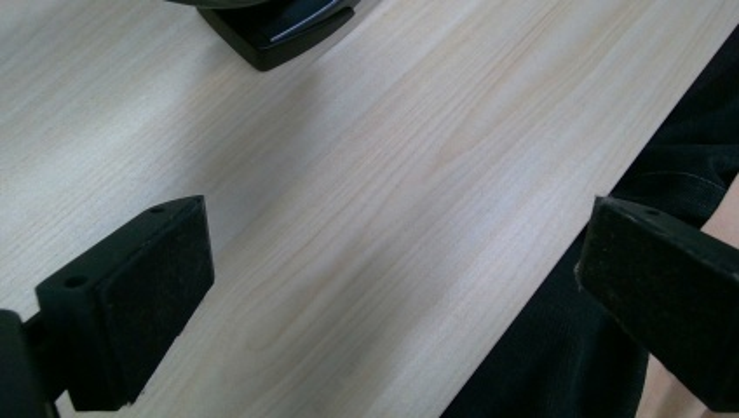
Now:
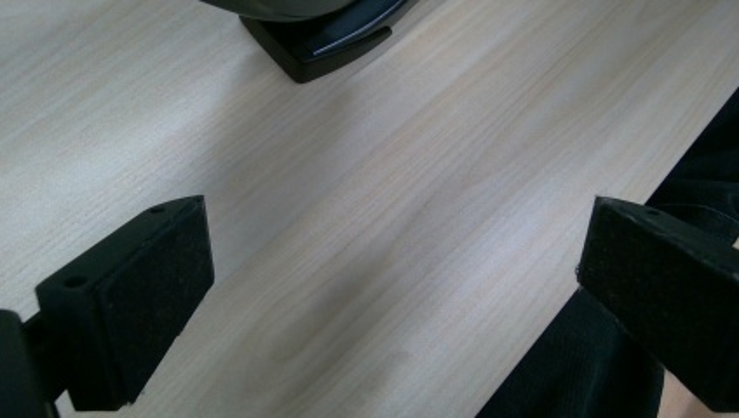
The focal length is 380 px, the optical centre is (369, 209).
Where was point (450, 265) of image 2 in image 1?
[425, 246]
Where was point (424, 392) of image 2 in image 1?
[403, 374]
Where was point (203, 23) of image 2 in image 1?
[159, 17]
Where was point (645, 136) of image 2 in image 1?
[624, 103]
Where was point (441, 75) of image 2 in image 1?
[408, 54]
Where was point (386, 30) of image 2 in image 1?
[347, 11]
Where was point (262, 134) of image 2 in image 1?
[226, 126]
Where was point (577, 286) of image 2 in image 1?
[557, 260]
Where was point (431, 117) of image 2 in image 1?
[399, 97]
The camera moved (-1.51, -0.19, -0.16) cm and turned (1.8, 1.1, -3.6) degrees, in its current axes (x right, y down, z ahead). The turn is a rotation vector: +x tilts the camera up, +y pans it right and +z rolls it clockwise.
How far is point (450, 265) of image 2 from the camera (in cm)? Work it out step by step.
In image 1: (425, 246)
Lens distortion: small
Corrected for the turn = (425, 246) rotated by (-1.8, -1.1, 3.6) degrees = (415, 261)
Shift in x = 415 - 450 = -35 px
Pixels from centre = 415 - 369 = 46 px
Depth = (focal length · move right - pixels from centre · move ahead) / shift = (380 · (-1.51) - 46 · (-0.16)) / (-35) = (-573.8 - (-7.36)) / (-35) = -566.44 / (-35) = 16.2 cm
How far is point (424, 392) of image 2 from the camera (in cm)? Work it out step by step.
In image 1: (403, 374)
Lens distortion: small
Corrected for the turn = (403, 374) rotated by (-1.8, -1.1, 3.6) degrees = (385, 390)
Shift in x = 385 - 424 = -39 px
Pixels from centre = 385 - 369 = 16 px
Depth = (focal length · move right - pixels from centre · move ahead) / shift = (380 · (-1.51) - 16 · (-0.16)) / (-39) = (-573.8 - (-2.56)) / (-39) = -571.24 / (-39) = 14.6 cm
